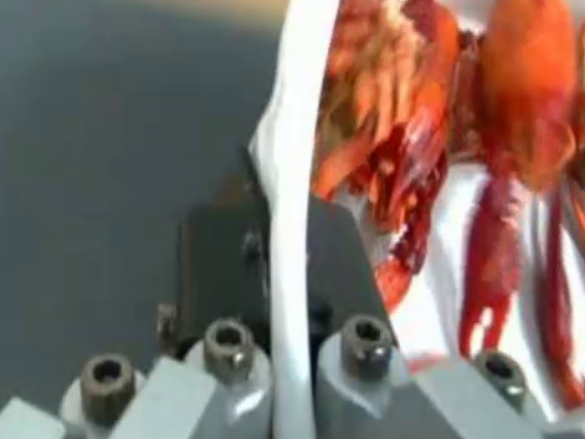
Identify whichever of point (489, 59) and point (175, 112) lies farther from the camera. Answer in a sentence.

That would be point (175, 112).

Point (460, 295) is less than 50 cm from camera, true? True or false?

True

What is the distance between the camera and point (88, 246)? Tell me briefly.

Maybe 23.0 cm.

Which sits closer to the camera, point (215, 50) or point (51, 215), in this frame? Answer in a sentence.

I'd say point (51, 215).

